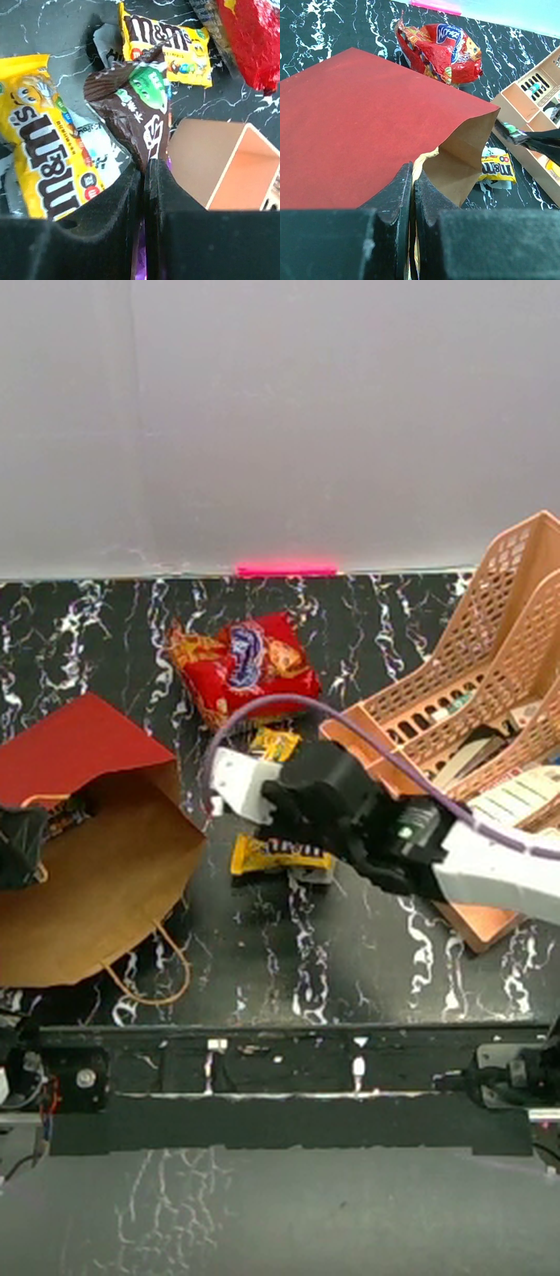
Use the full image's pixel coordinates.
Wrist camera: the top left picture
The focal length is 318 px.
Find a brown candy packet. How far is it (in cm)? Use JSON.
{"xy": [139, 104], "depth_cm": 12.4}
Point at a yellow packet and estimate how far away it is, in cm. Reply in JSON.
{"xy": [51, 134], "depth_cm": 21.0}
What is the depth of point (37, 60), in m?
0.227
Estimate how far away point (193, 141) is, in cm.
29.9
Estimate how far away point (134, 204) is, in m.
0.109
